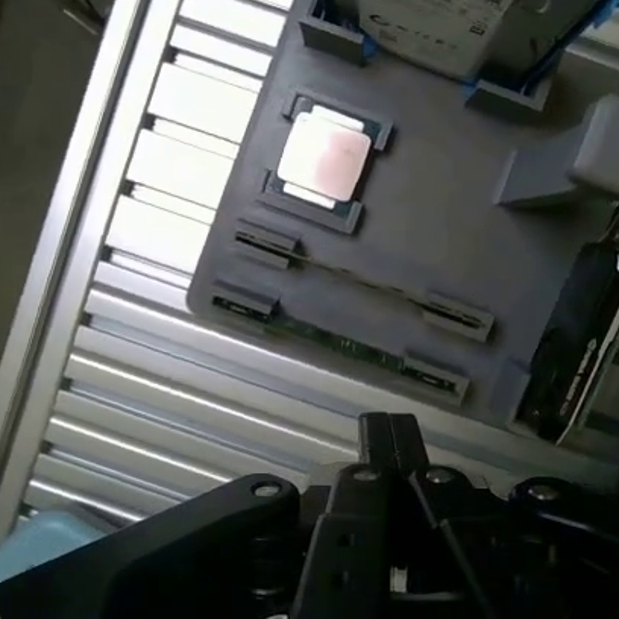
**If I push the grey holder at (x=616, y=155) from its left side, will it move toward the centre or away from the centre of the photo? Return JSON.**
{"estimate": "away from the centre"}

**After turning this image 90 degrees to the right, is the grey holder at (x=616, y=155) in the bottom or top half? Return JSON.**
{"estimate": "bottom"}

